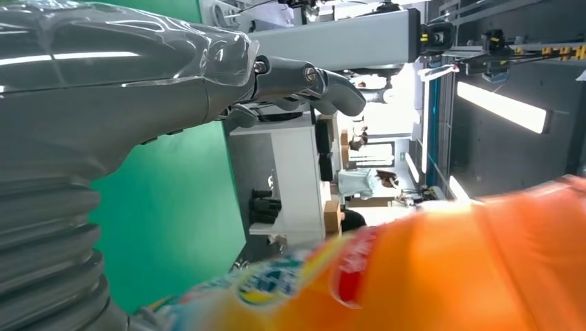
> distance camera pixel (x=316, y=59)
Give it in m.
The camera is 1.367 m from pixel (x=316, y=59).
